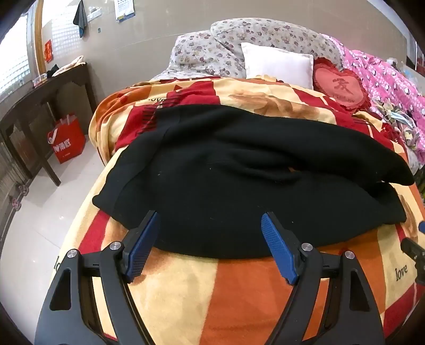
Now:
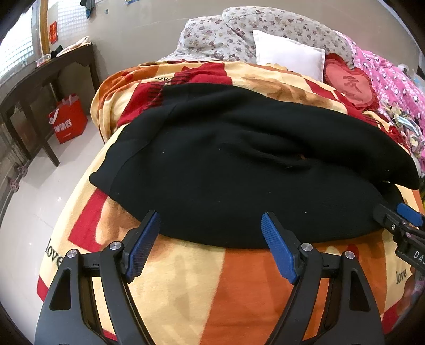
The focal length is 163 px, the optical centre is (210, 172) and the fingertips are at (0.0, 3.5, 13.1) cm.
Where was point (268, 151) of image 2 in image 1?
[259, 167]
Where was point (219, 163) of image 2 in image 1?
[212, 182]
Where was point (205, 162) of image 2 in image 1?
[199, 182]
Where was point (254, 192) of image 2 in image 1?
[245, 206]
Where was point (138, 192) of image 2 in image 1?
[138, 213]
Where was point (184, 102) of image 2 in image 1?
[176, 124]
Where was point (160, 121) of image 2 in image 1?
[155, 144]
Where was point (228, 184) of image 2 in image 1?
[221, 201]
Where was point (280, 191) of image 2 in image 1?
[271, 204]
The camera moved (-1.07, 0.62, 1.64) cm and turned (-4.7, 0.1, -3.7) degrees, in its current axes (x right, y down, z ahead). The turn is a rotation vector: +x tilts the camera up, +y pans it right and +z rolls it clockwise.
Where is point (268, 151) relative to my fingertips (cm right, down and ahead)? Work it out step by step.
Same point in image 1: (259, 167)
Lens distortion: too large to triangulate
Estimated depth ≈ 21.2 cm
Right of the camera ≈ 7.9 cm
Down from the camera ≈ -2.9 cm
From the fingertips = (right, down, depth) - fingertips = (7.9, -2.9, 21.2) - (0.0, 3.5, 13.1) = (7.9, -6.4, 8.1) cm
Is that point where the fingertips would close? no
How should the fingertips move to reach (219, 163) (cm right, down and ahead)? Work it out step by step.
Same point in image 1: (212, 182)
Lens distortion: small
Without the rotation = (212, 182) rotated by (4.7, -0.1, 3.7) degrees = (211, 169)
Disparity in x = 211 - 219 = -8 px, too small to triangulate
Estimated depth ≈ 19.9 cm
Right of the camera = (x - centre x) × depth / focal length = (219 - 210) × 19.9 / 163 = 1.1 cm
Down from the camera = (y - centre y) × depth / focal length = (163 - 172) × 19.9 / 163 = -1.1 cm
From the fingertips = (right, down, depth) - fingertips = (1.1, -1.1, 19.9) - (0.0, 3.5, 13.1) = (1.1, -4.6, 6.8) cm
Is that point where the fingertips would close? no
